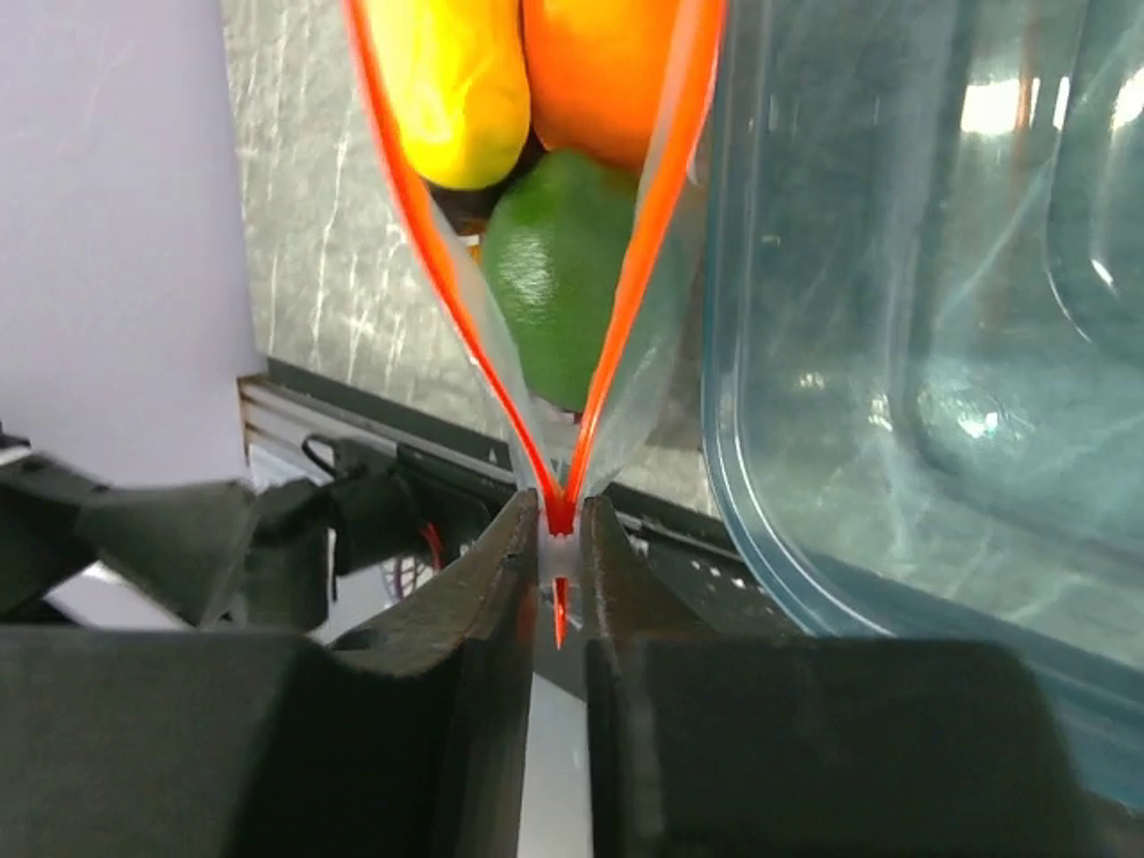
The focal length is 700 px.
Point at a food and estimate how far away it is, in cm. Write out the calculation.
Position in the image: (451, 58)
Edge pixels: (390, 99), (528, 83)
Size in the image = √((528 - 390)² + (99 - 83)²) = 139 px
Actual size ≈ 3.7 cm
Distance = focal length × actual size / size in the image = 700 × 3.7 / 139 = 18.6 cm
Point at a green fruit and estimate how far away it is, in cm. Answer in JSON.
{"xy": [558, 233], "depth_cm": 19.7}
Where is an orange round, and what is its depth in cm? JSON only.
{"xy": [594, 52], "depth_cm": 19.1}
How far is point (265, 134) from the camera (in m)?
0.57
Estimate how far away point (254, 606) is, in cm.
40.7
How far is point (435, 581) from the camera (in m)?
0.10
